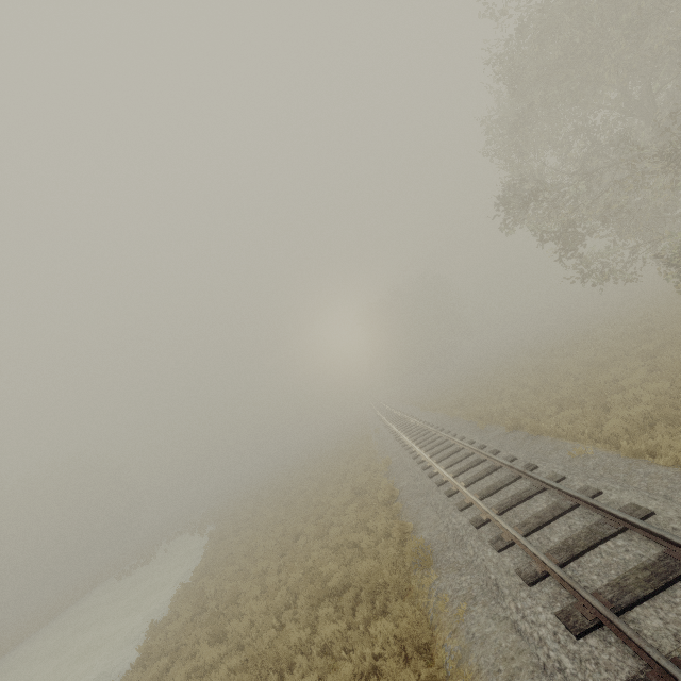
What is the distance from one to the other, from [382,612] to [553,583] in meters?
4.27

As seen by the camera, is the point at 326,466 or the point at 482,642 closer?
the point at 482,642

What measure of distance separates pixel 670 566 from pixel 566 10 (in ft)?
65.6

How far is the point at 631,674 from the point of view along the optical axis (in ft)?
12.5

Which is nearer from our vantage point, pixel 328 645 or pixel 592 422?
pixel 328 645

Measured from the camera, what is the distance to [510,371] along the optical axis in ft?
88.5

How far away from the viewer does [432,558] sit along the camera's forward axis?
8.27m

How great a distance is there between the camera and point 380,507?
13.4m

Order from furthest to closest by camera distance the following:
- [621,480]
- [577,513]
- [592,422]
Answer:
[592,422], [621,480], [577,513]

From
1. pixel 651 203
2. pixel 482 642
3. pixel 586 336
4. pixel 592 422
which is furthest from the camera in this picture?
pixel 586 336

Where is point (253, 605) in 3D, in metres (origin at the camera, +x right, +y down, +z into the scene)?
(-2.77, 8.49, 10.88)

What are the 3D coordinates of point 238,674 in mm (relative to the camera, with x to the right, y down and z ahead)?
(-2323, 7627, 7785)

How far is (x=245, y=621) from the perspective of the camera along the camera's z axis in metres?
10.1

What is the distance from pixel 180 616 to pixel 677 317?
26.9 metres

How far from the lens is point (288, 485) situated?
30422 millimetres

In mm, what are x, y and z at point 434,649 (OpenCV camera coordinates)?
(1708, 5606, 6176)

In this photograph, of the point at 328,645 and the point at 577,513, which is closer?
the point at 577,513

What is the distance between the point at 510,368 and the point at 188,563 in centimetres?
2834

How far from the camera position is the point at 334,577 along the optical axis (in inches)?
385

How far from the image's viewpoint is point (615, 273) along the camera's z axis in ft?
54.6

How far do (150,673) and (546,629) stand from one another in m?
11.5
